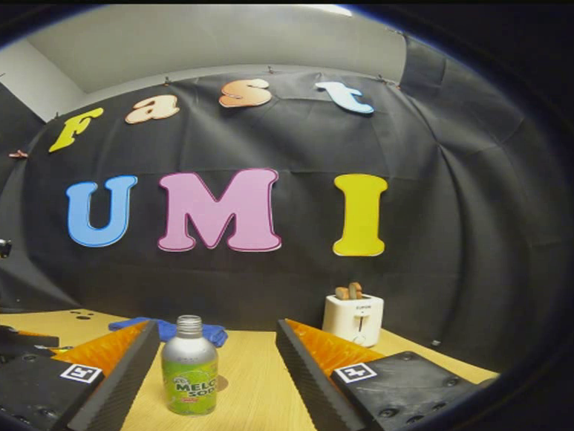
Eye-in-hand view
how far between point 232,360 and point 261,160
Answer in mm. Just about 632 mm.
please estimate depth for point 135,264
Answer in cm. About 56.5 cm from the camera.
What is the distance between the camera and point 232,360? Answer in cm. Depth: 39.7 cm.
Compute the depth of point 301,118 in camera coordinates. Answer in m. Approximately 0.734 m.
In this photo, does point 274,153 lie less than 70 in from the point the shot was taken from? Yep
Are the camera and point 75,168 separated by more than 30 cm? Yep
